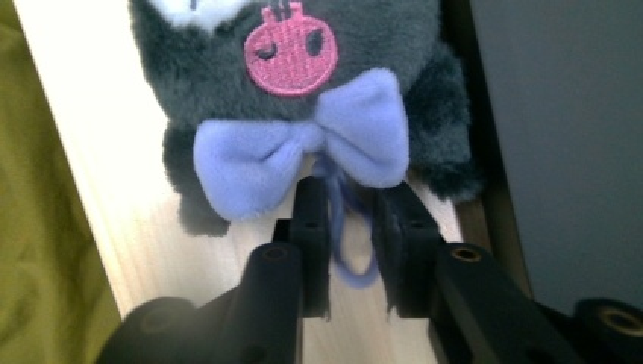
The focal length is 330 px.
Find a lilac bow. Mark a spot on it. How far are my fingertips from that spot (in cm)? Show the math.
Where the fingertips would meet: pixel (347, 200), depth ~ 11.2 cm
Lilac bow: pixel (366, 129), depth ~ 7.6 cm
Ahead = object depth - fingertip depth = 7.6 - 11.2 = -3.6 cm
Right of the fingertips ~ 0.2 cm
Down from the fingertips ~ -1.9 cm
Distance = sqrt(ahead**2 + right**2 + down**2) = sqrt((-3.6)**2 + 0.2**2 + (-1.9)**2) = 4.1 cm
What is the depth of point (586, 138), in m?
0.10
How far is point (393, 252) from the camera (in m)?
0.08
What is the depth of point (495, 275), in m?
0.06
